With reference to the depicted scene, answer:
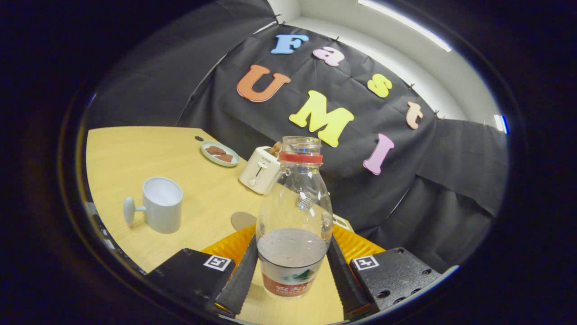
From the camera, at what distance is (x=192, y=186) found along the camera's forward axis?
1.197 ft

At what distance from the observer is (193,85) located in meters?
0.689

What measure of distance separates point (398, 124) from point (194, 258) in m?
1.242

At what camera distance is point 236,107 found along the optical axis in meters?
0.818

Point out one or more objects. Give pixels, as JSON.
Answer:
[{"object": "table", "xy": [135, 154]}]

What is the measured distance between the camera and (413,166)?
892 mm

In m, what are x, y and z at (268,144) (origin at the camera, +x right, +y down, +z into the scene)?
(-0.142, -0.162, 0.855)

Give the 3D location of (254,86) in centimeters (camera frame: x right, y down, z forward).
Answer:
(-24.7, -60.5, 80.3)

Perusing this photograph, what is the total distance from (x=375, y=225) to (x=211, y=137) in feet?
4.653

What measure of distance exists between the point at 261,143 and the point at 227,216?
60.4cm

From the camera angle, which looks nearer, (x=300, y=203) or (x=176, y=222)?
(x=300, y=203)

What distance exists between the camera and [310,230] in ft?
0.310

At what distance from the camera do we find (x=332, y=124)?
84.9 cm

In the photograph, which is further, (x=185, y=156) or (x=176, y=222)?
(x=185, y=156)

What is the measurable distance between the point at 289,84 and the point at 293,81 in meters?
0.034

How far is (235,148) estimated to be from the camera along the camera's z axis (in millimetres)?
855

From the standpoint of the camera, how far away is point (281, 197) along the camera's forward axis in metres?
0.101

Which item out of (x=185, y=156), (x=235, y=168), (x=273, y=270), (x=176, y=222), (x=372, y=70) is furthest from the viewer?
(x=372, y=70)
